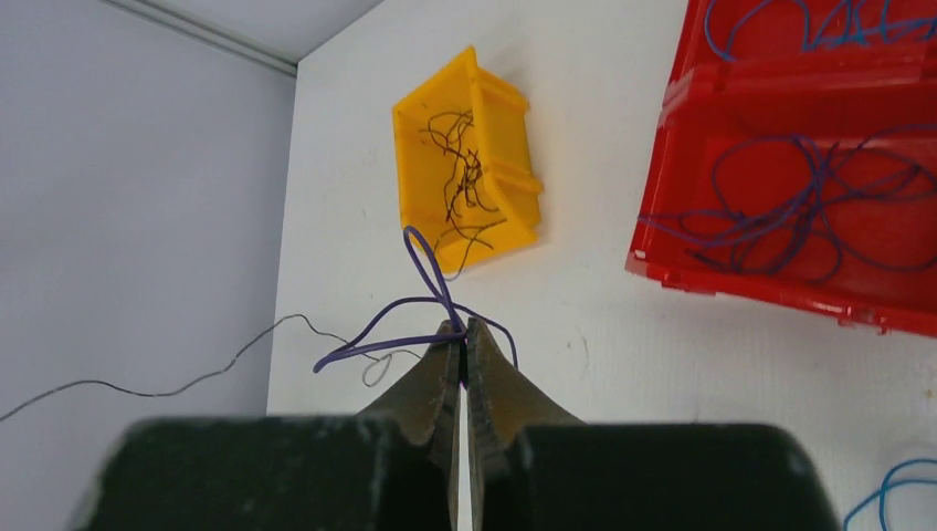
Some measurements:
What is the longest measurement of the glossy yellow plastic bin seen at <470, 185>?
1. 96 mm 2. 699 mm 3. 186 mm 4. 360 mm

3

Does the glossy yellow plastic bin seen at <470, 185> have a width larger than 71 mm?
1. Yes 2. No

1

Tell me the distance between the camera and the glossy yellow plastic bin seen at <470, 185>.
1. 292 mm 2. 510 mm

2

